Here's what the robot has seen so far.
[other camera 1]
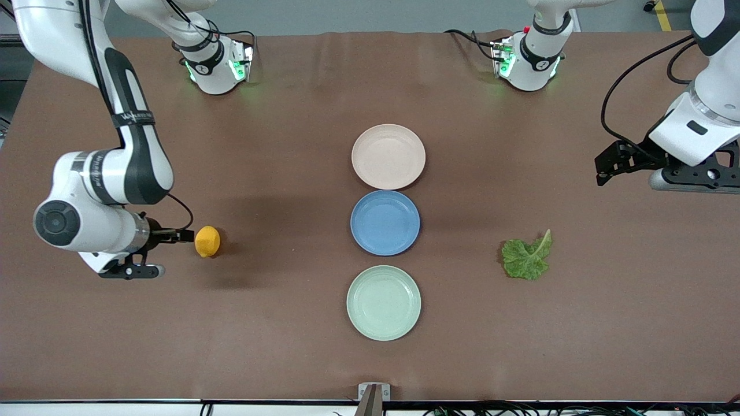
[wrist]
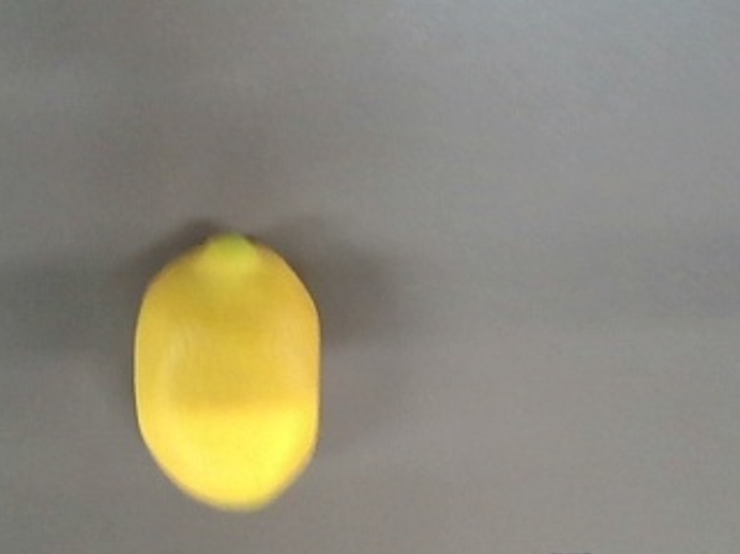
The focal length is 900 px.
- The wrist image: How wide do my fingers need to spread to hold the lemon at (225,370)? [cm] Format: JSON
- {"result_cm": 5.7}
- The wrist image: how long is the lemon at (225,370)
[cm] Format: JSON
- {"result_cm": 8.8}
